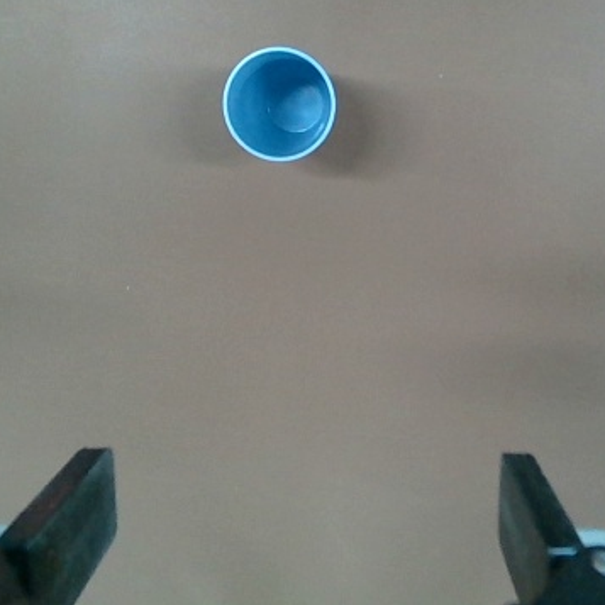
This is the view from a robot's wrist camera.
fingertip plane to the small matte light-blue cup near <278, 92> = 40.8 cm
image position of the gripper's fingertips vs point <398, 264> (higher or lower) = lower
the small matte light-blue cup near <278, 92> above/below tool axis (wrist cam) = up by 12.9 cm
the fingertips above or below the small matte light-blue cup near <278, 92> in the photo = below
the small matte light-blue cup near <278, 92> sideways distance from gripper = left by 5.1 cm
